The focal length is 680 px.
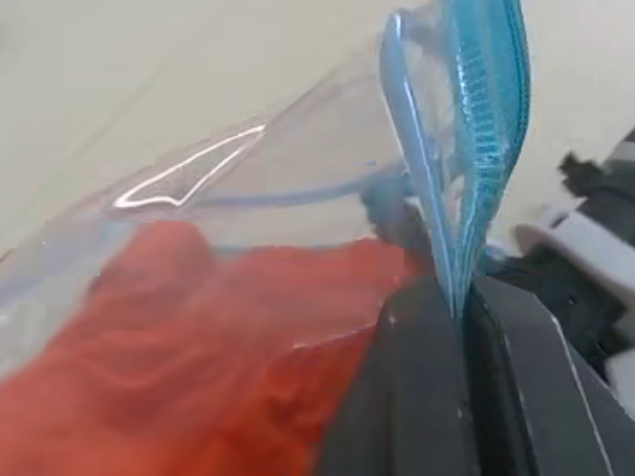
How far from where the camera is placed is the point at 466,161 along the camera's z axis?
9.6 cm

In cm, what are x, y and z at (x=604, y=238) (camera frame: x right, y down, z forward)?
(7.6, 0.0, 17.4)

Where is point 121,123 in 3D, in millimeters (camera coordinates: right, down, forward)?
(-122, -72, 438)

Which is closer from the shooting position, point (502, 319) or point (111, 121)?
point (502, 319)

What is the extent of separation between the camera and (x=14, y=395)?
228mm

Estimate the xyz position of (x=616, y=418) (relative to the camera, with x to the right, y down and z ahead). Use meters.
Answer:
(0.029, 0.017, 0.063)

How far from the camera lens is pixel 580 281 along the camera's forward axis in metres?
0.171

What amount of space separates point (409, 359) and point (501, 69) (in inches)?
2.08

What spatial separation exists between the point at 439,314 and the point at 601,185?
146 millimetres

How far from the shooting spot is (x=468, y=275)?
0.284 ft

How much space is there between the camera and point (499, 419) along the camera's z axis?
0.066m

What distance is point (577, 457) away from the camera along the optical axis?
59 mm

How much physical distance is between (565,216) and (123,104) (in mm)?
345

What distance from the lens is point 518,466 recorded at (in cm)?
6.0

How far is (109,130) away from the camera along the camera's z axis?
43.3 cm

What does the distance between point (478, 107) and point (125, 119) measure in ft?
1.233

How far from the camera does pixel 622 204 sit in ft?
0.619

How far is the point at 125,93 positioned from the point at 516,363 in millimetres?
444
